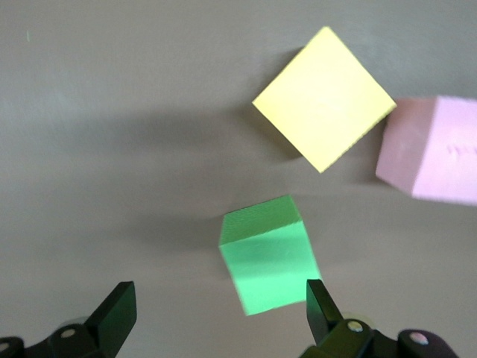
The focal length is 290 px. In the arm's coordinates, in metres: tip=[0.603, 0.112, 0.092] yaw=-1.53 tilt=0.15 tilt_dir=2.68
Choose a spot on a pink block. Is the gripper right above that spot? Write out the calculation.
Pink block: at (428, 156)
Where the gripper would land: (227, 253)
Error right in the image ≈ 0.126 m
Error up in the image ≈ 0.066 m
Image right, in the arm's axes = (cos(yaw), sin(yaw)) = (cos(-1.53), sin(-1.53)) = (0.041, -0.999)
Image up, in the arm's axes = (-sin(yaw), cos(yaw)) = (0.999, 0.041)
Move = error right × image right + error up × image up = 0.126 × (0.041, -0.999) + 0.066 × (0.999, 0.041) = (0.071, -0.123) m
Target = tip + move = (0.603, 0.112) + (0.071, -0.123) = (0.674, -0.011) m
Distance to move = √(0.071² + (-0.123)²) = 0.142 m
Lined up (within 0.02 m)? 0.142 ≥ 0.02, so no
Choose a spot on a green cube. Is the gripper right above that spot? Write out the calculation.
Green cube: at (265, 247)
Where the gripper would land: (227, 253)
Error right in the image ≈ 0.025 m
Error up in the image ≈ 0.004 m
Image right, in the arm's axes = (cos(yaw), sin(yaw)) = (cos(-1.53), sin(-1.53)) = (0.041, -0.999)
Image up, in the arm's axes = (-sin(yaw), cos(yaw)) = (0.999, 0.041)
Move = error right × image right + error up × image up = 0.025 × (0.041, -0.999) + 0.004 × (0.999, 0.041) = (0.005, -0.025) m
Target = tip + move = (0.603, 0.112) + (0.005, -0.025) = (0.608, 0.087) m
Distance to move = √(0.005² + (-0.025)²) = 0.025 m
Lined up (within 0.02 m)? 0.025 ≥ 0.02, so no
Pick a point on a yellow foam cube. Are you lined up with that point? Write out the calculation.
Yellow foam cube: at (323, 102)
Where the gripper would land: (227, 253)
Error right in the image ≈ 0.059 m
Error up in the image ≈ 0.100 m
Image right, in the arm's axes = (cos(yaw), sin(yaw)) = (cos(-1.53), sin(-1.53)) = (0.041, -0.999)
Image up, in the arm's axes = (-sin(yaw), cos(yaw)) = (0.999, 0.041)
Move = error right × image right + error up × image up = 0.059 × (0.041, -0.999) + 0.100 × (0.999, 0.041) = (0.102, -0.055) m
Target = tip + move = (0.603, 0.112) + (0.102, -0.055) = (0.705, 0.057) m
Distance to move = √(0.102² + (-0.055)²) = 0.116 m
Lined up (within 0.02 m)? 0.116 ≥ 0.02, so no
